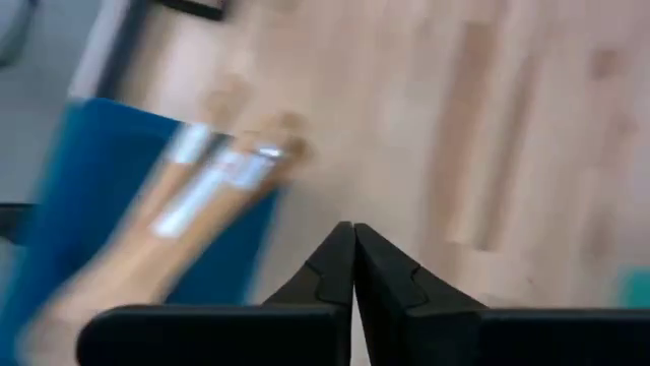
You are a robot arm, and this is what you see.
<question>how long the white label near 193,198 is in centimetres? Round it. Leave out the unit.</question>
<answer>9</answer>
